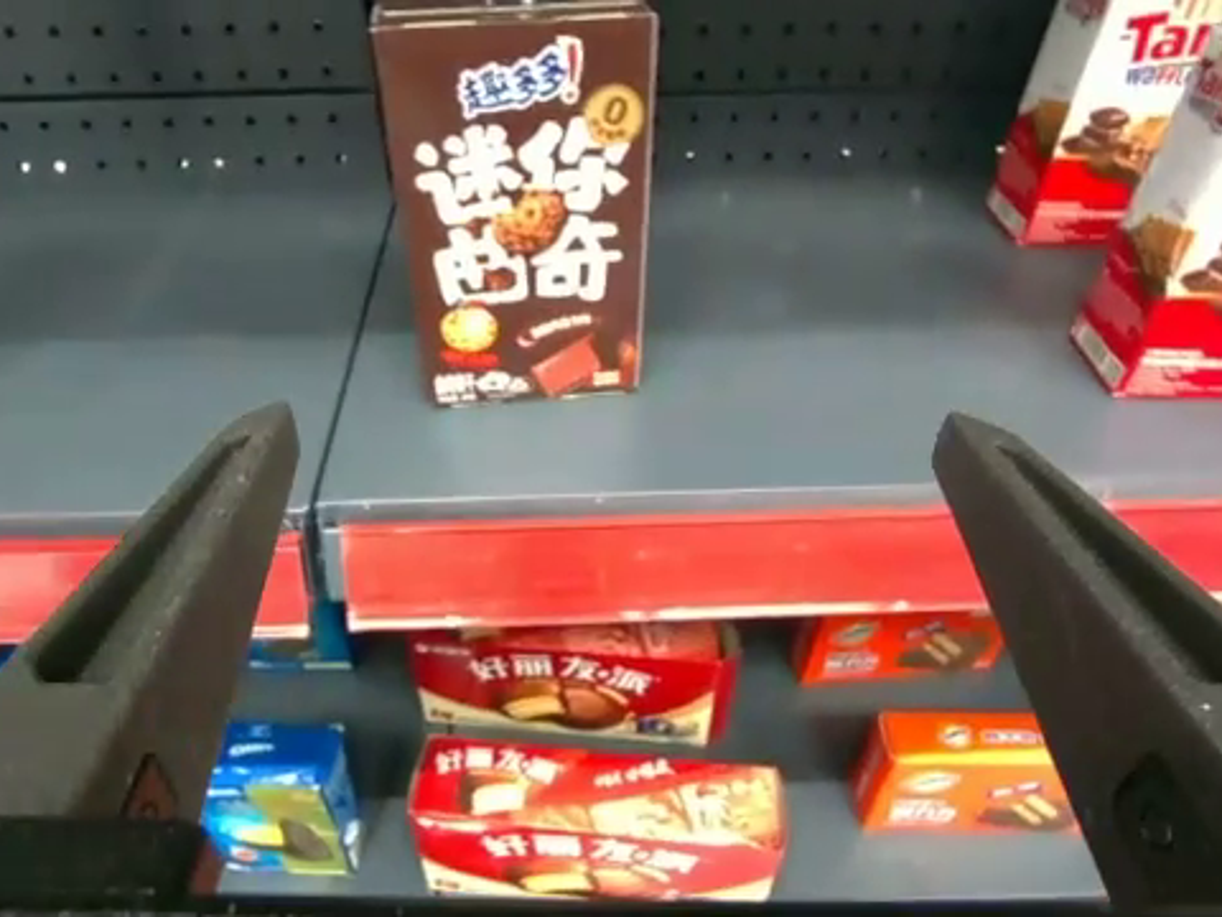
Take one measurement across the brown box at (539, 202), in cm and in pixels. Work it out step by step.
True size ≈ 8.6 cm
Opposite edges: (400, 202), (647, 202)
Size in the image = 647 - 400 = 247 px
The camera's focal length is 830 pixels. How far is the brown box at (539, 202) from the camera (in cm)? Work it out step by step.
Distance = focal length · true size / size in the image = 830 · 8.6 / 247 = 28.9 cm
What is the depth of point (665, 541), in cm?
29.9
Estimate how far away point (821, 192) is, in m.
0.49
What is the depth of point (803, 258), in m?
0.43
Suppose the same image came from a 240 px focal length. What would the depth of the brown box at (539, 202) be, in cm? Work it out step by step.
Distance = focal length · true size / size in the image = 240 · 8.6 / 247 = 8.4 cm
